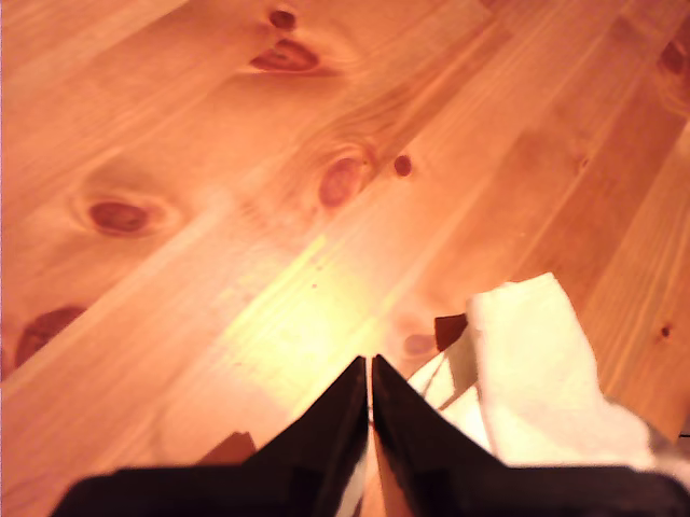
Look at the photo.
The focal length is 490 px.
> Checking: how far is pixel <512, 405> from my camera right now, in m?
0.239 meters
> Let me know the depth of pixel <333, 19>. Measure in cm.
29.9 centimeters
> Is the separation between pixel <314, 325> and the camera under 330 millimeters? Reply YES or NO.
YES
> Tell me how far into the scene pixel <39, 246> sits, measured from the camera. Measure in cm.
20.8 centimeters
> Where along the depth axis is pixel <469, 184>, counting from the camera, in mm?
293 millimeters
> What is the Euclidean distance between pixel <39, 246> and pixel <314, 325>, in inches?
4.8 inches
